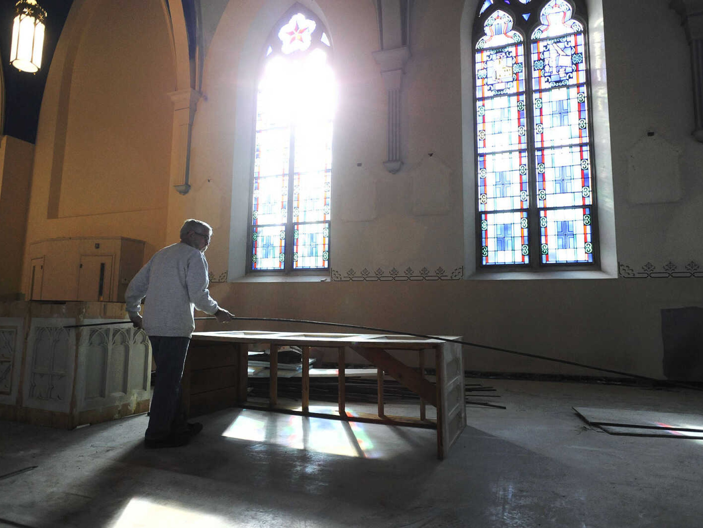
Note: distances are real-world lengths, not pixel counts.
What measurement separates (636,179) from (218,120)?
619cm

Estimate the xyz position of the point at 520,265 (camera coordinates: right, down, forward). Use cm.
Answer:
(228, 2, 635)

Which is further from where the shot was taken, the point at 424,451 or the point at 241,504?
the point at 424,451

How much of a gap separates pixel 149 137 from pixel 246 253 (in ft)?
10.2

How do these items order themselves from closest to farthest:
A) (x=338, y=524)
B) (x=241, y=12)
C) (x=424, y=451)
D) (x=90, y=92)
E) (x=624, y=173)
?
(x=338, y=524) → (x=424, y=451) → (x=624, y=173) → (x=241, y=12) → (x=90, y=92)

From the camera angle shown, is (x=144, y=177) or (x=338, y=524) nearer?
(x=338, y=524)

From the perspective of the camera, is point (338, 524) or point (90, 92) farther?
point (90, 92)

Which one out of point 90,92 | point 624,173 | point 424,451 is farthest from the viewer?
point 90,92

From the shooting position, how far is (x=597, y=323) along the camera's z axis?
570cm

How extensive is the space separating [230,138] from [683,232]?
6.44 m

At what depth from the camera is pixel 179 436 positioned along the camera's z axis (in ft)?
9.33

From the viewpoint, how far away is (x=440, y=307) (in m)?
6.26

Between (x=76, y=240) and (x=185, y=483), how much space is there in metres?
7.39

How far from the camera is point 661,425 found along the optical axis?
3.38 m

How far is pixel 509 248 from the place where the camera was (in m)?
6.44

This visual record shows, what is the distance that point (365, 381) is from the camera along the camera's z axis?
16.1ft

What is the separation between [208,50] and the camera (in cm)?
797

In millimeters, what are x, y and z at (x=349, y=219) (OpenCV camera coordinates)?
(-39, -642, 6807)

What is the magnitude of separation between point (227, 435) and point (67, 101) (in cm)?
948

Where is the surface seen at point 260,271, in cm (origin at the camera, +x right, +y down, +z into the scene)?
(-149, 12, 759)

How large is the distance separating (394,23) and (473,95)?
1543 millimetres

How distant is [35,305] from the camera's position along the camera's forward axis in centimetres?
339

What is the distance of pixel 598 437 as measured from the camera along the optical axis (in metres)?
3.12
